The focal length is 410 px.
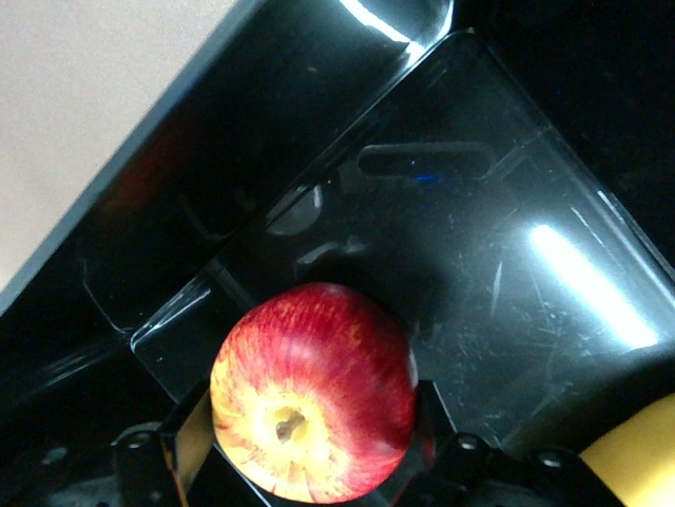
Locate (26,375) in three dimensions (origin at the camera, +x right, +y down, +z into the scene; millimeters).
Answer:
(-118, 44, 153)

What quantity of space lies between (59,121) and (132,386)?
0.134 m

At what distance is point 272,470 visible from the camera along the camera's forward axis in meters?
0.133

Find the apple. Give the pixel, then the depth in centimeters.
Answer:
(311, 417), 12.5 centimeters

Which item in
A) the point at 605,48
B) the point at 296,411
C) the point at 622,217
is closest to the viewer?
the point at 605,48

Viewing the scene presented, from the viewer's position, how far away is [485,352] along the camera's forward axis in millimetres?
174

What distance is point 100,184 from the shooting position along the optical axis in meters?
0.083

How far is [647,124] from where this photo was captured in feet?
0.341

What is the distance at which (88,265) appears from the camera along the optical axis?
10.9cm

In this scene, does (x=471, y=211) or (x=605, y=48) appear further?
(x=471, y=211)

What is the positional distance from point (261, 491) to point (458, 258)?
16.3cm

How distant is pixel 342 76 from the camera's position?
0.395 ft

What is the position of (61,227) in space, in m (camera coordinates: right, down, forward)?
(-0.060, -0.007, 0.087)

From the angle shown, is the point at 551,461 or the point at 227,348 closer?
the point at 551,461

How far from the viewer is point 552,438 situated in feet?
0.577

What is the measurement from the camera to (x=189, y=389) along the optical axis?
211mm

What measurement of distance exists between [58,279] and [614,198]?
181 mm

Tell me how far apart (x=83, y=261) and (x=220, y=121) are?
5.1 centimetres
